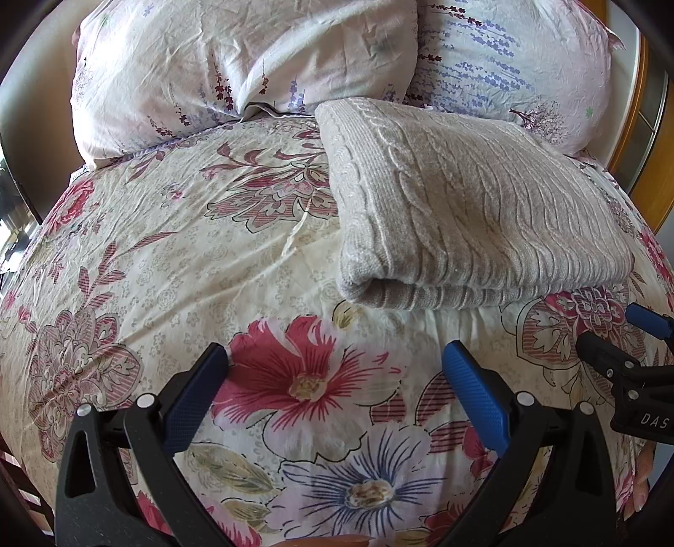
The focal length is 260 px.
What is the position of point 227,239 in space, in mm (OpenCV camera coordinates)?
(-68, -22, 150)

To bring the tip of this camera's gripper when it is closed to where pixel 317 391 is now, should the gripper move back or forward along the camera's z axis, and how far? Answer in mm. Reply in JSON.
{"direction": "back", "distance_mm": 31}

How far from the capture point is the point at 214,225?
16.2 cm

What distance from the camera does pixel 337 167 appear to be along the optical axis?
0.418ft

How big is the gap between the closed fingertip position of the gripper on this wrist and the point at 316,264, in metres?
0.042

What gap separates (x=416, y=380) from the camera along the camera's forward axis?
0.335 ft

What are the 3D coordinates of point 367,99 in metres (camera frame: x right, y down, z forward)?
(0.025, -0.138, 0.168)

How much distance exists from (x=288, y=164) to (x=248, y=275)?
0.401ft

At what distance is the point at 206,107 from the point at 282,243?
0.784 feet

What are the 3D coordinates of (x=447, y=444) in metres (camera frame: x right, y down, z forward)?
(0.047, 0.071, 0.084)

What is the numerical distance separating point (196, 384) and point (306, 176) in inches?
6.59

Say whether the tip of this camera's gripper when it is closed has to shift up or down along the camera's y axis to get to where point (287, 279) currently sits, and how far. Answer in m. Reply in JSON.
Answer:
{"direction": "up", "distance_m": 0.032}

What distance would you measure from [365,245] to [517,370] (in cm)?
10.1

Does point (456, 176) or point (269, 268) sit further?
point (269, 268)

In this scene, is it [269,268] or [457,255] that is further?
[269,268]

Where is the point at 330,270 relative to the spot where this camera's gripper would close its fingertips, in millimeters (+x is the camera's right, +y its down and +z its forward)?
(-2, -37, 4)

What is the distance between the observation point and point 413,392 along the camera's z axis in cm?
9.9

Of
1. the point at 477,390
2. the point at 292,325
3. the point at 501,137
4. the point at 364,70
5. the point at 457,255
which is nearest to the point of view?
the point at 477,390

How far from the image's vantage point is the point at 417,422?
9.1cm

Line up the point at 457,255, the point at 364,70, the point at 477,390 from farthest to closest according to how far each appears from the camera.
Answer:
the point at 364,70, the point at 457,255, the point at 477,390

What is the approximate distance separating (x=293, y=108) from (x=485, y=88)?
0.855 ft

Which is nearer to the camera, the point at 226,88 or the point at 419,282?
the point at 419,282

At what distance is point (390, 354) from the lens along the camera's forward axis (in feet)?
0.356

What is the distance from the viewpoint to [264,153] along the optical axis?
22.5 cm

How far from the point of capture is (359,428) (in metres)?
0.090

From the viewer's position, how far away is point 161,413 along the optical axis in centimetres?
5.8

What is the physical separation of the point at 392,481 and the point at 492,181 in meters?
0.158
